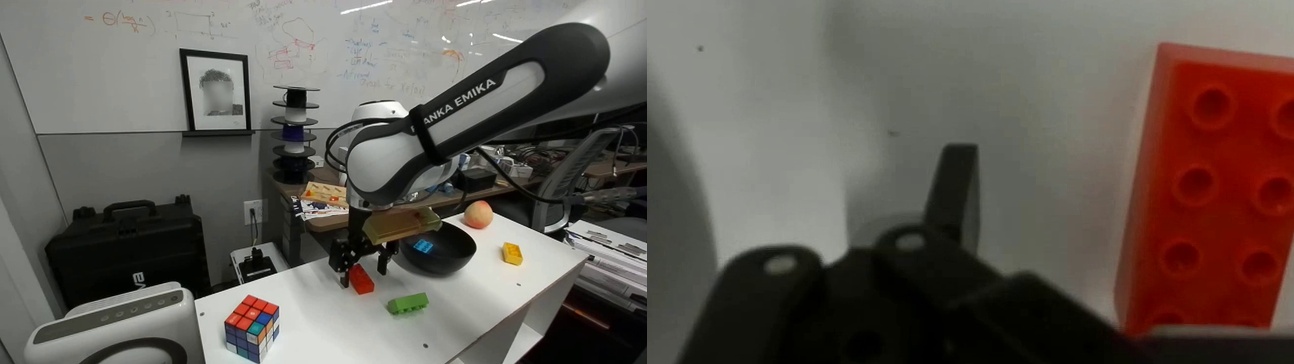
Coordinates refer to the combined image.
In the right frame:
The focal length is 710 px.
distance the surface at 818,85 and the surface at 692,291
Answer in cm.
Around 5.9 cm.
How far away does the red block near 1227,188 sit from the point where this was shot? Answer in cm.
Around 13.2 cm.
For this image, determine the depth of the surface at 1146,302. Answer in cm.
Around 14.1 cm.
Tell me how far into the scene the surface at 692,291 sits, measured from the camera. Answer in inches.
Around 6.9 in.
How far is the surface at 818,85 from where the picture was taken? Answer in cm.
Around 15.7 cm.
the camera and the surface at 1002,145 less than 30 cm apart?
Yes.
